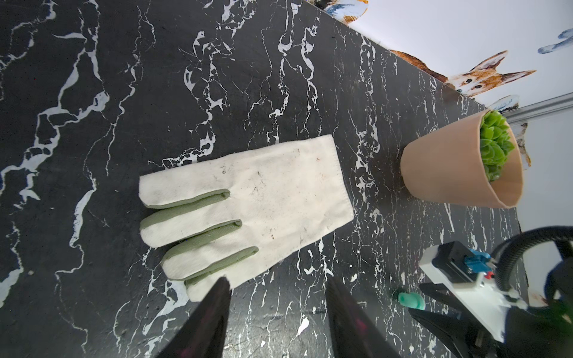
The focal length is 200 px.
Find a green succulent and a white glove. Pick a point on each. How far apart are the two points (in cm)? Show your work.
Green succulent: at (496, 146), depth ≈ 27.7 cm
White glove: at (253, 204), depth ≈ 23.9 cm
Offset in the image plane ≈ 33.9 cm
Depth offset = 27.7 - 23.9 = 3.8 cm
Straight-line distance = √(offset in the image plane² + depth offset²) = √(33.9² + 3.8²) = 34.1 cm
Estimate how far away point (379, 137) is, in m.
0.367
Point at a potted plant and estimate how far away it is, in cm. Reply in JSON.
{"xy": [460, 164], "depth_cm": 27.9}
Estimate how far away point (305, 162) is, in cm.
27.9
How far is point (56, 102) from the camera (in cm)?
18.3
